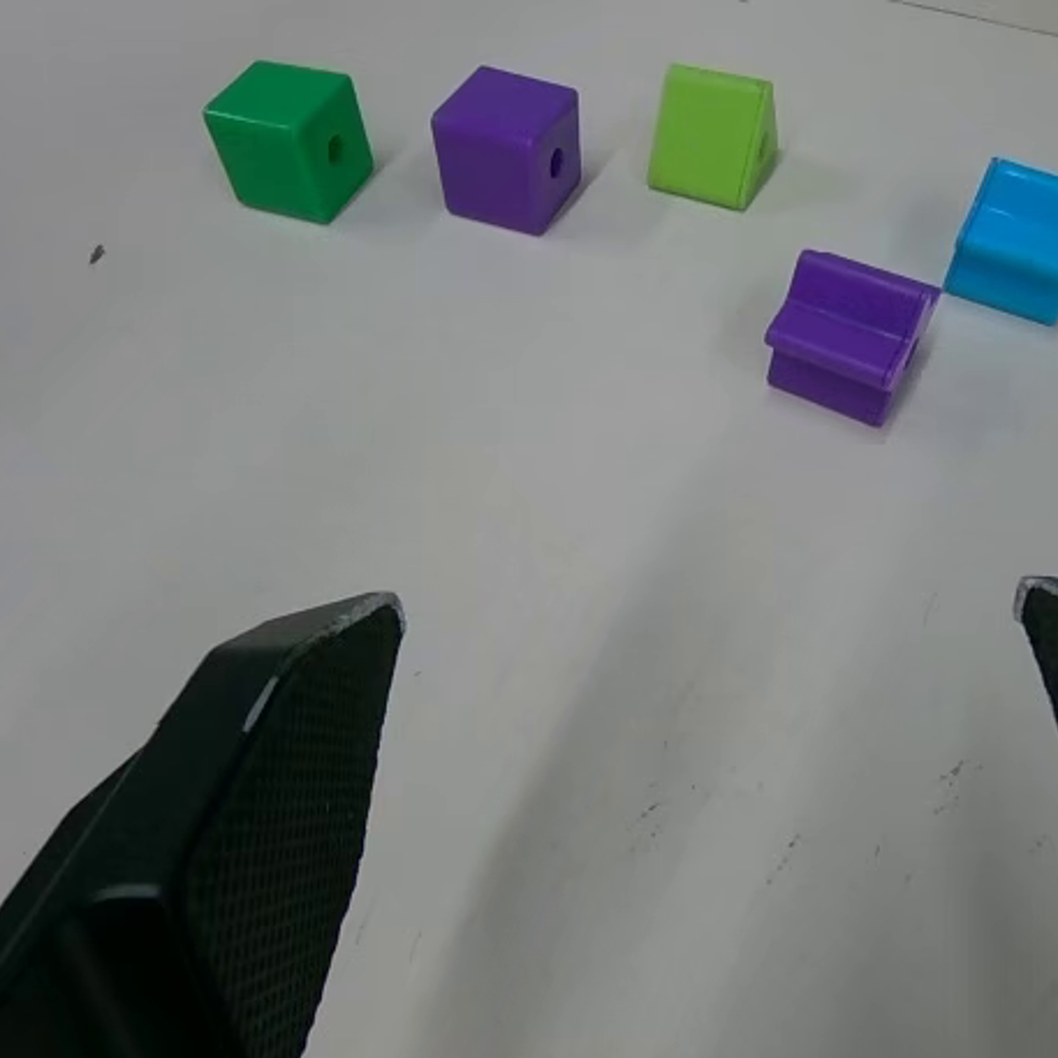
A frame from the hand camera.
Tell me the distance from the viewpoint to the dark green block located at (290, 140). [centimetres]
I'd say 22.3 centimetres.
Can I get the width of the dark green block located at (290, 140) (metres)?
0.038 metres
